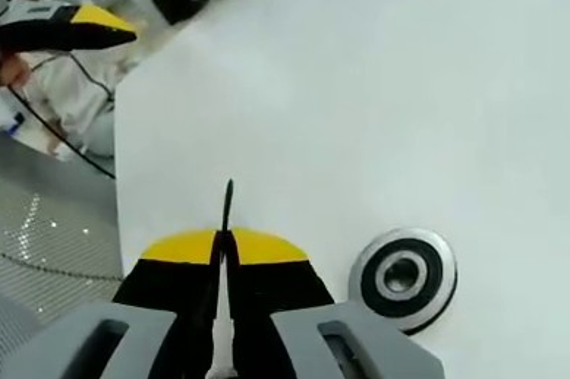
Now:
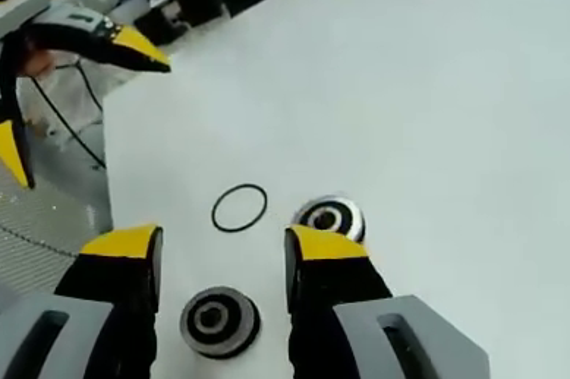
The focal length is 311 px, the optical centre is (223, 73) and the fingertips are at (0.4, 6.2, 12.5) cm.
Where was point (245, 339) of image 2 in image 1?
out of view
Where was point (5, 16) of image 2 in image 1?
out of view
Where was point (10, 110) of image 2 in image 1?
out of view
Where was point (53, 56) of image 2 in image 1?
[25, 59]
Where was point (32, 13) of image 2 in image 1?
out of view
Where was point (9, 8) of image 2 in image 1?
out of view
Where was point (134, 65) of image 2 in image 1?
[100, 42]
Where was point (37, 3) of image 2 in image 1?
out of view
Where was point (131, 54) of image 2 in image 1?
[94, 31]
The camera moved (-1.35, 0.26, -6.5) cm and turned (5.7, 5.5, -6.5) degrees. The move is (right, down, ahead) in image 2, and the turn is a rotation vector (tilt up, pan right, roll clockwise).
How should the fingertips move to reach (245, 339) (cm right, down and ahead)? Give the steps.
Match in image 1: out of view, so can't triangulate
Estimated depth ≈ 10.8 cm
Right of the camera ≈ 1.0 cm
Down from the camera ≈ 12.8 cm
From the fingertips = (right, down, depth) − fingertips = (1.0, 12.8, 10.8) − (0.4, 6.2, 12.5) = (0.6, 6.6, -1.7) cm
Between the fingers? no
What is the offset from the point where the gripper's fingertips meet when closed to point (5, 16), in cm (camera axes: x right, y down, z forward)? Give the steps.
Match in image 1: out of view, so can't triangulate
Estimated depth ≈ 19.4 cm
Right of the camera ≈ -16.9 cm
Down from the camera ≈ -4.4 cm
From the fingertips = (right, down, depth) − fingertips = (-16.9, -4.4, 19.4) − (0.4, 6.2, 12.5) = (-17.3, -10.6, 6.9) cm
Between the fingers? no
